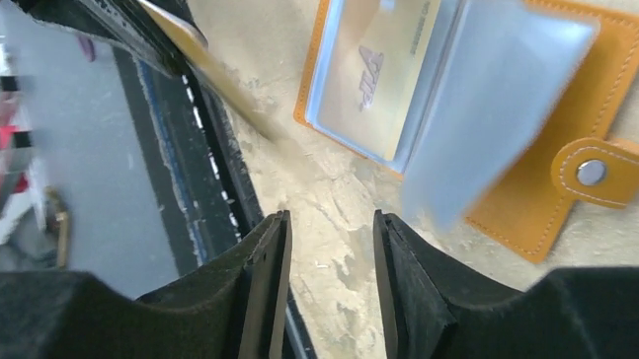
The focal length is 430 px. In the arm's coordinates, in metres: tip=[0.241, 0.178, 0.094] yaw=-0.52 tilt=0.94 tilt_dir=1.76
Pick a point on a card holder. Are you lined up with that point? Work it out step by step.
Card holder: pixel (604, 53)
Spot straight below the gripper: (433, 195)
Gap right in the image ≈ 0.067 m
Gap up in the image ≈ 0.062 m
Image right, in the arm's axes = (cos(yaw), sin(yaw)) = (cos(-0.52), sin(-0.52)) = (0.868, -0.497)
Image up, in the arm's axes = (-sin(yaw), cos(yaw)) = (0.497, 0.868)
Move = gap right * image right + gap up * image up = 0.067 * (0.868, -0.497) + 0.062 * (0.497, 0.868) = (0.089, 0.021) m
New position = tip + move = (0.241, 0.178) + (0.089, 0.021) = (0.330, 0.199) m
Distance to move = sqrt(0.089^2 + 0.021^2) = 0.091 m
Lined up (within 0.02 m)? 0.091 >= 0.02, so no
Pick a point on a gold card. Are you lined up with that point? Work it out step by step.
Gold card: pixel (376, 72)
Spot straight below the gripper: (433, 195)
Gap right in the image ≈ -0.034 m
Gap up in the image ≈ 0.059 m
Image right, in the arm's axes = (cos(yaw), sin(yaw)) = (cos(-0.52), sin(-0.52)) = (0.868, -0.497)
Image up, in the arm's axes = (-sin(yaw), cos(yaw)) = (0.497, 0.868)
Move = gap right * image right + gap up * image up = -0.034 * (0.868, -0.497) + 0.059 * (0.497, 0.868) = (0.000, 0.068) m
New position = tip + move = (0.241, 0.178) + (0.000, 0.068) = (0.241, 0.246) m
Distance to move = sqrt(0.000^2 + 0.068^2) = 0.068 m
Lined up (within 0.02 m)? 0.068 >= 0.02, so no
